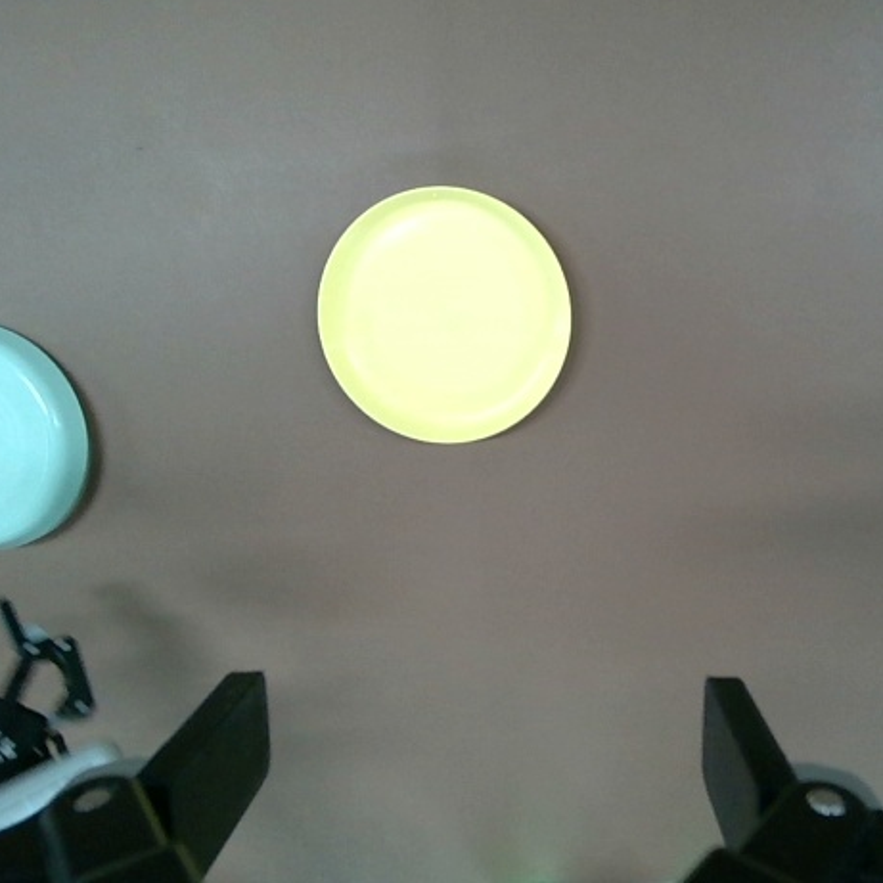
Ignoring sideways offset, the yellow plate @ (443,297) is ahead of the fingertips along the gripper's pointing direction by 0.402 m.
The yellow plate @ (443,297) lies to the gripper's left.
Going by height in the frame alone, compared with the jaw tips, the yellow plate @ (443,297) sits higher.
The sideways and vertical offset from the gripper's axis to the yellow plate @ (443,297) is 0.059 m to the left and 0.109 m up.
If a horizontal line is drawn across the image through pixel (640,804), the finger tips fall above it.
